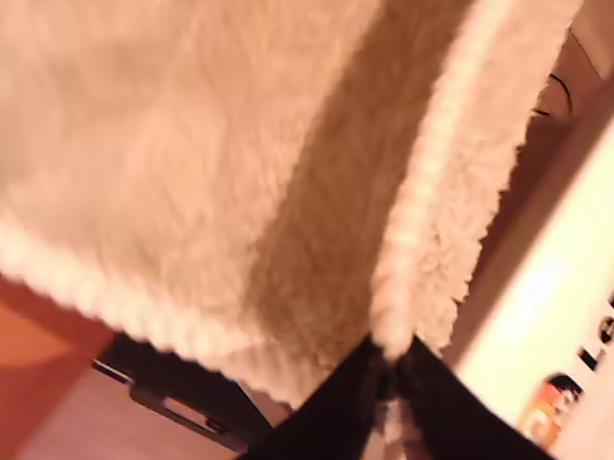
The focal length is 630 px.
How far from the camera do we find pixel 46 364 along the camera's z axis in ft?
0.661

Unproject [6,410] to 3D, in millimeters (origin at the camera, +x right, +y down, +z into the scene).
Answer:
(-88, 53, 198)

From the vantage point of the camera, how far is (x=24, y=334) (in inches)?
7.73

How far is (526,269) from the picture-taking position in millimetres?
267

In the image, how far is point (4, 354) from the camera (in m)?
0.195

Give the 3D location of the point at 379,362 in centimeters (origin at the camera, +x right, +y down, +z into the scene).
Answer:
(1.3, 2.5, 11.6)

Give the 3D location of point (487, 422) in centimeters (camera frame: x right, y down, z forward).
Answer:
(2.6, 2.8, 9.0)

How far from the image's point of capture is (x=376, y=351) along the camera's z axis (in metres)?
0.120

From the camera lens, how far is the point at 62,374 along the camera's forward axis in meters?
0.204

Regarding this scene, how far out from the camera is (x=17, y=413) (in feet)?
0.657

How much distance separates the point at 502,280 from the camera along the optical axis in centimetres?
27.0

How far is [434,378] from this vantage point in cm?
10.6
